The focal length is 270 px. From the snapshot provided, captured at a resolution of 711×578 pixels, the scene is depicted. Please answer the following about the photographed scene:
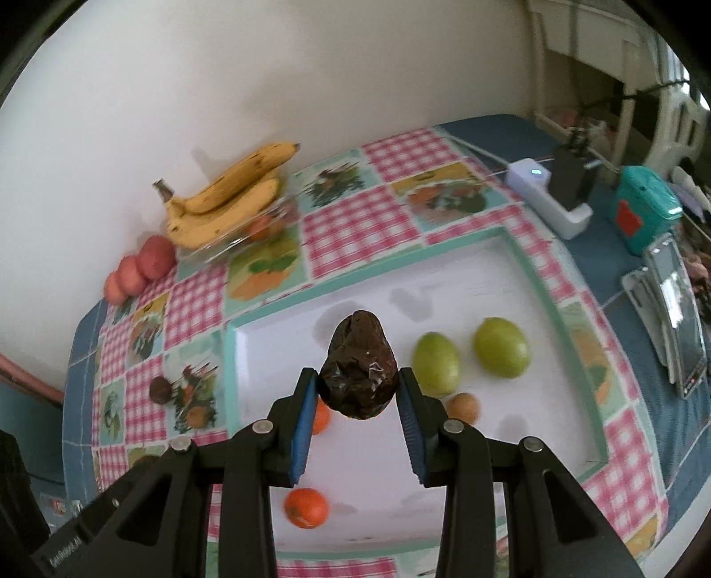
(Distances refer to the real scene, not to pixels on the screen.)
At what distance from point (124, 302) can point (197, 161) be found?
34.0 centimetres

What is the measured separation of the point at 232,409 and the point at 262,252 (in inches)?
8.11

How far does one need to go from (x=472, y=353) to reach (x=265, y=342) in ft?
0.658

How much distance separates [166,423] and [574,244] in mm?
535

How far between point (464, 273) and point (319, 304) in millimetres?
144

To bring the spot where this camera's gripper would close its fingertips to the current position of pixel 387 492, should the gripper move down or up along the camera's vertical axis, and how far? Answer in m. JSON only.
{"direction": "down", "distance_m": 0.111}

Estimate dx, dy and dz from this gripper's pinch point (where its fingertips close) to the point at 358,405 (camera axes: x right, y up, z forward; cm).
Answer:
(0.1, -0.6, -1.9)

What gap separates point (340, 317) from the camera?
10.23 inches

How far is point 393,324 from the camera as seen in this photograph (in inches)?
9.52

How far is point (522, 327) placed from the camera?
20.4cm

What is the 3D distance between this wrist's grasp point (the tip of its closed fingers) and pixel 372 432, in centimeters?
10.0

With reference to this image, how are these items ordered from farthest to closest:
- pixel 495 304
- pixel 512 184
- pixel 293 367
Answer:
pixel 512 184
pixel 293 367
pixel 495 304

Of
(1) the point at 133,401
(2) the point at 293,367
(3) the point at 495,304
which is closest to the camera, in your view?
(3) the point at 495,304

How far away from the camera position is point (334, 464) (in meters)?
0.198

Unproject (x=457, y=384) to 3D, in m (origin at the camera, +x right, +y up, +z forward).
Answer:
(0.083, -0.063, 0.201)

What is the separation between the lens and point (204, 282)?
1.170ft

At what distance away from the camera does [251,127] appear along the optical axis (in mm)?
341

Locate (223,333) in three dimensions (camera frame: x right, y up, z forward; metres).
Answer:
(-0.155, -0.033, 0.297)

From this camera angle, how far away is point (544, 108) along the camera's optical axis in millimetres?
331

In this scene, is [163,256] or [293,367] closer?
[293,367]

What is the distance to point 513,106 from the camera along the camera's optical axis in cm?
36.3

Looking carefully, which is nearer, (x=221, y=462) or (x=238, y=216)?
(x=221, y=462)

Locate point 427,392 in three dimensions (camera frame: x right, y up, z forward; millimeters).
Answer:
(52, -62, 184)

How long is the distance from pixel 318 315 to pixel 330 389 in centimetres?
16.1

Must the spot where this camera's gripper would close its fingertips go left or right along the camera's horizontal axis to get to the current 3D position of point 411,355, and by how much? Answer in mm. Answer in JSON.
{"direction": "right", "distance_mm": 47}

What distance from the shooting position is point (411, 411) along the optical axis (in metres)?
0.090
